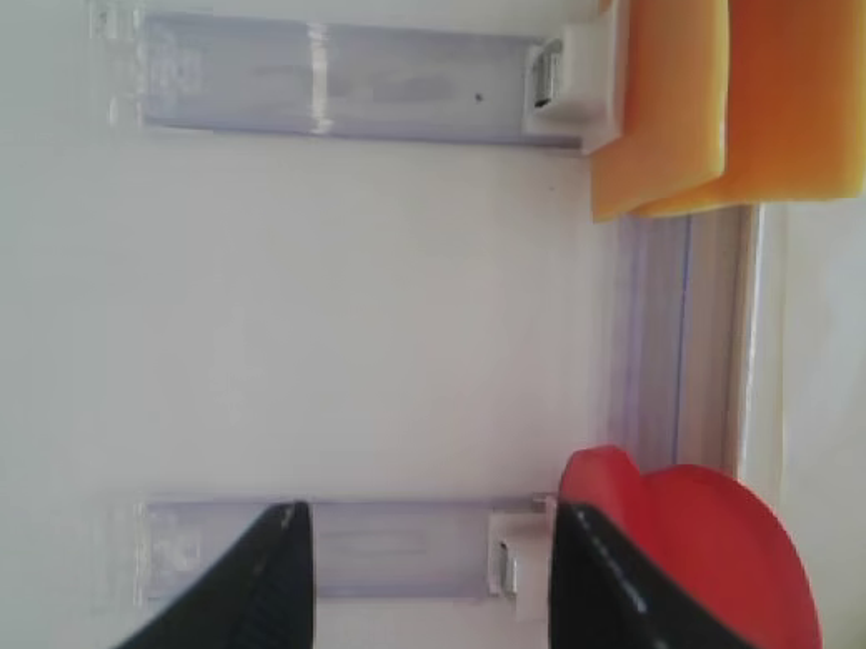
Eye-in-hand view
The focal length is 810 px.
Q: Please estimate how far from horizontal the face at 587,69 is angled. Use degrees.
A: 34°.
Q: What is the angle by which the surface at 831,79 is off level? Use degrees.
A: 42°.
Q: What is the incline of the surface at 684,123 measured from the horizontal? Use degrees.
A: 82°.
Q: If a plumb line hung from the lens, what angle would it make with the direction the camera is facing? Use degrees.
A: 7°.
